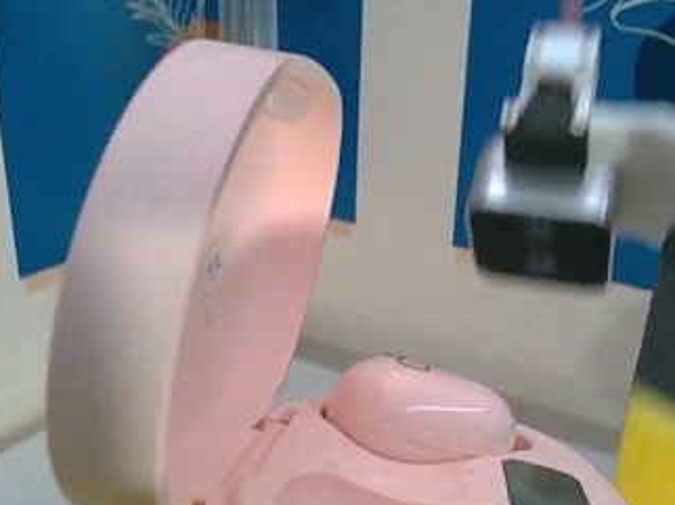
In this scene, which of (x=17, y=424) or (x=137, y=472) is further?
(x=17, y=424)

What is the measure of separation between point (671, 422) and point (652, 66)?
1.827ft

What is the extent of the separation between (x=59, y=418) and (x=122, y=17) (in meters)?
0.72

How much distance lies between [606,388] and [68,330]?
74.1 centimetres

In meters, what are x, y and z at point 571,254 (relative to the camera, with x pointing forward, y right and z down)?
(0.231, 0.067, 0.001)

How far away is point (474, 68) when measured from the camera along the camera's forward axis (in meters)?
0.73

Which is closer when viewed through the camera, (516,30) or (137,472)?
(137,472)

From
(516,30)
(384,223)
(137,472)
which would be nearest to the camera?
(137,472)

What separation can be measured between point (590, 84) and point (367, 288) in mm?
648

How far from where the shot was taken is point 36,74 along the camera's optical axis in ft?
2.20

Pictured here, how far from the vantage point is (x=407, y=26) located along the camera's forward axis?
0.76 meters

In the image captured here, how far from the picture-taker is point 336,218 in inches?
34.01

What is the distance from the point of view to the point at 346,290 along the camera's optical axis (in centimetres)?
88.0

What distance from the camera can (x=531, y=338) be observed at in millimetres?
771

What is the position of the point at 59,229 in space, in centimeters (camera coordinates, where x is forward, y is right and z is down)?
(71.9, -23.1, -1.9)

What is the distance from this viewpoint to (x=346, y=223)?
2.815ft

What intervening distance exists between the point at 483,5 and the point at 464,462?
2.265ft

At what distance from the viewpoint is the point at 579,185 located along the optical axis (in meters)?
0.21

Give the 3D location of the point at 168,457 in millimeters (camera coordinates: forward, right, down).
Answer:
(65, -13, 16)

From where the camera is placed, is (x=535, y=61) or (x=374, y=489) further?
(x=535, y=61)

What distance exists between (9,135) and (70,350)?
2.138ft

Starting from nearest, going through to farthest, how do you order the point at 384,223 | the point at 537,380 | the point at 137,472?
the point at 137,472 < the point at 537,380 < the point at 384,223

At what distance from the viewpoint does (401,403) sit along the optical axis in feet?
0.27
